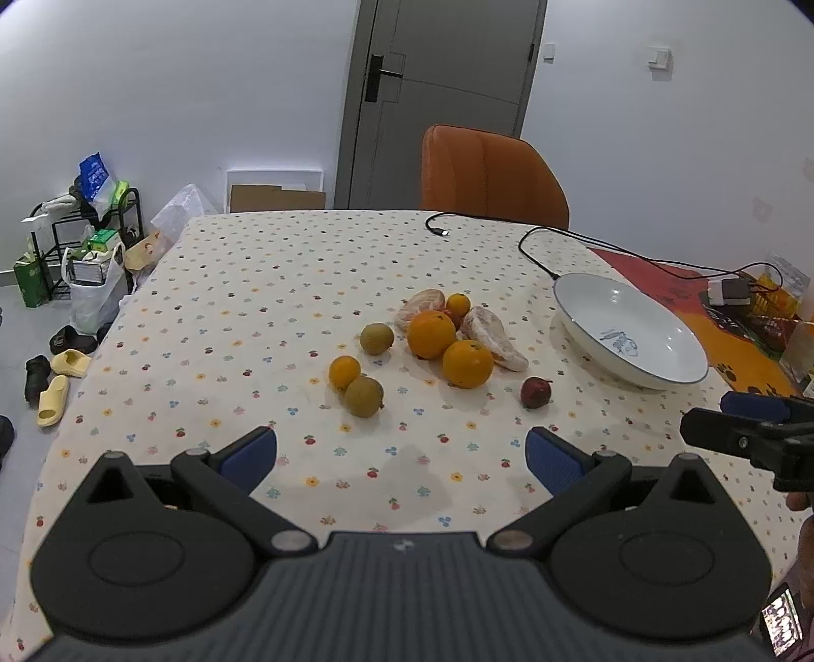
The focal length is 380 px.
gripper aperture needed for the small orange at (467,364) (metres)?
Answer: 0.040 meters.
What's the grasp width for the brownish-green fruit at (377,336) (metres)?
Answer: 0.027 meters.
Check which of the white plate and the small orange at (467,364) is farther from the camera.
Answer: The white plate.
